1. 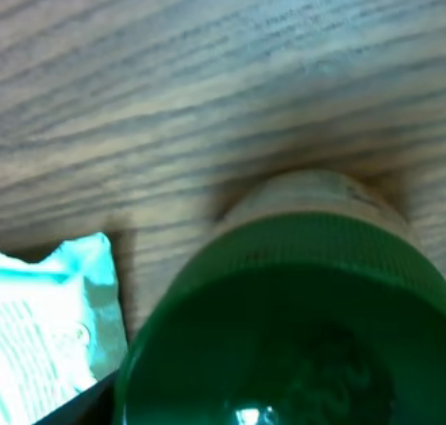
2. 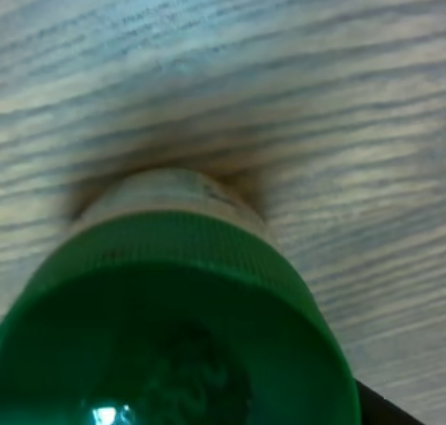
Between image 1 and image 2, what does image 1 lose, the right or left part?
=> Right
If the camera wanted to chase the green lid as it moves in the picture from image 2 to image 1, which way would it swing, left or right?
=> Right
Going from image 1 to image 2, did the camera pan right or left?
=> Right
